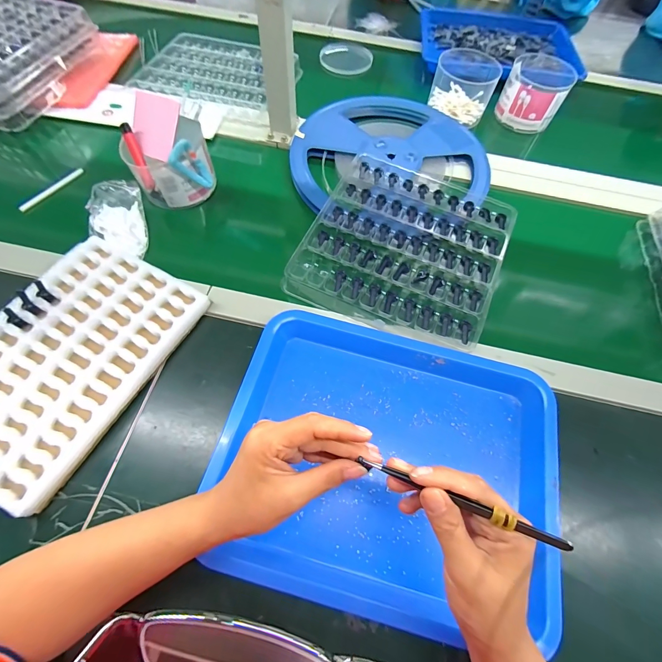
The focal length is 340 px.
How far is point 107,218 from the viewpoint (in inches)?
18.63

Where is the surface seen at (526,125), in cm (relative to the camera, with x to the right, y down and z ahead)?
(36.2, -38.0, 63.1)

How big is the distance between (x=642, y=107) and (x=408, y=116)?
0.961 meters

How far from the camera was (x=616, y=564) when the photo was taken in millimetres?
323

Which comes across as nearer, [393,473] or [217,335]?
[393,473]

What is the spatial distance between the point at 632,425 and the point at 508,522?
10.83 inches

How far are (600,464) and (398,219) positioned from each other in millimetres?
383

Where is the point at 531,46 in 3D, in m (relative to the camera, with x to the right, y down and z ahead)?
(0.429, -0.605, 0.730)

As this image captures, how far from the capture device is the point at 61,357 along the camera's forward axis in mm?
377

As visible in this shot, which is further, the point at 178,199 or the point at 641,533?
the point at 178,199

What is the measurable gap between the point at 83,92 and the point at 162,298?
0.488 metres

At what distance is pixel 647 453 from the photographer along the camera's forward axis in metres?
0.364

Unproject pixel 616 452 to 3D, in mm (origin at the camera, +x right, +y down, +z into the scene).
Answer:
(315, 134, 367)

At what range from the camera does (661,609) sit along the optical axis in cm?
30.5

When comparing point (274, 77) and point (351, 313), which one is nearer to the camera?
point (351, 313)

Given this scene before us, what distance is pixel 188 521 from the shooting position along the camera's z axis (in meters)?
0.250

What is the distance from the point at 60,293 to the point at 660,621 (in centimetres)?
71.0

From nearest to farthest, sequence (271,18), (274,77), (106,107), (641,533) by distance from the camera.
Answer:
(641,533) → (271,18) → (274,77) → (106,107)

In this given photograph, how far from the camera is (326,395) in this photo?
15.21 inches

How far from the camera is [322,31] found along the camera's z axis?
30.16 inches

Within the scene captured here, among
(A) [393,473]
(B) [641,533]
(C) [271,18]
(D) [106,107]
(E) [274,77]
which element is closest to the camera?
(A) [393,473]

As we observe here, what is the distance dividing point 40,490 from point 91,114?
607mm

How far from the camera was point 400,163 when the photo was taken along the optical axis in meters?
0.555
